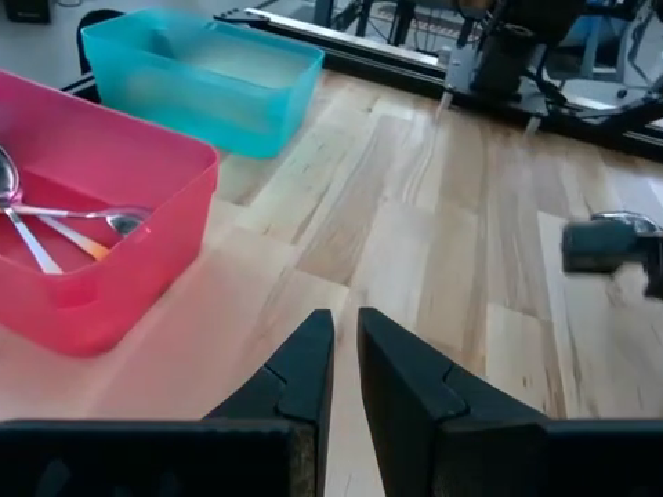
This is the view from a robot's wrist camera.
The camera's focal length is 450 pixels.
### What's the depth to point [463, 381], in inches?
Somewhere near 2.7 in.

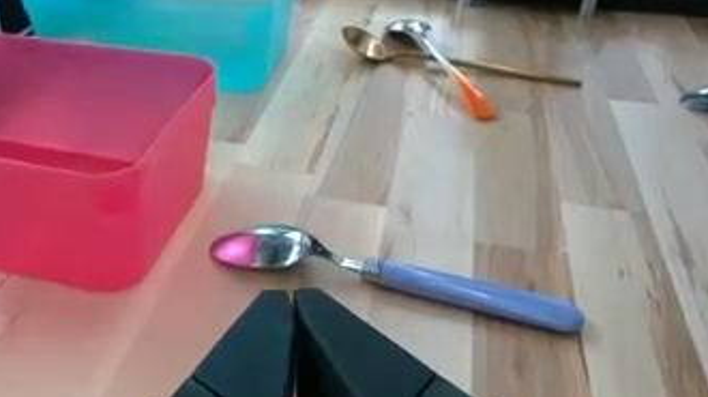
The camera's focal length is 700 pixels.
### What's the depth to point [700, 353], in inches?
Somewhere near 12.2 in.

